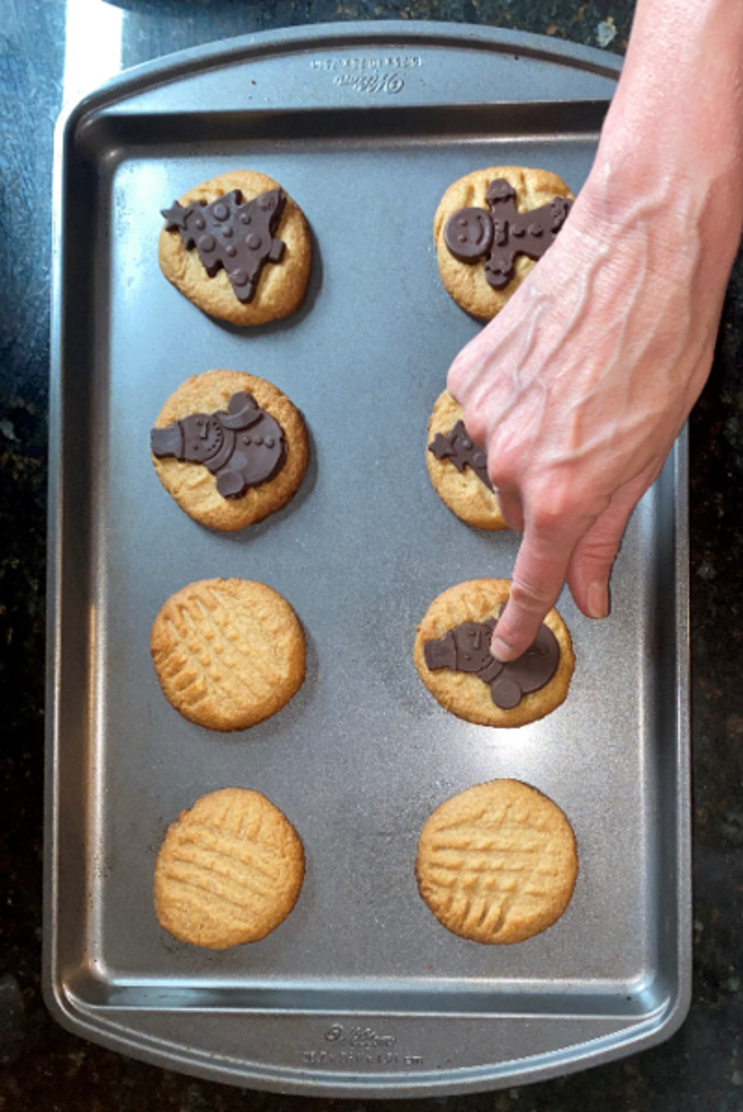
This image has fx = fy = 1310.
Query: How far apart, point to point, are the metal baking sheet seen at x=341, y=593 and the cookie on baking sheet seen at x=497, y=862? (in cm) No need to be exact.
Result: It's about 14 centimetres.
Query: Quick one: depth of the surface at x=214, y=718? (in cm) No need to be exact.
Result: Maybe 58 centimetres.
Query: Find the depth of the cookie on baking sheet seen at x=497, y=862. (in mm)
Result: Close to 577 millimetres.
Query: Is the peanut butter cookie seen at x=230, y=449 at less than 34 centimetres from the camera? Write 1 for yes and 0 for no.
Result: 0
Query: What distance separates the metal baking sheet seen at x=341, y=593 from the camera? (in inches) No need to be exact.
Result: About 23 inches.
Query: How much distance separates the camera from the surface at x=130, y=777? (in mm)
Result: That's 591 millimetres.
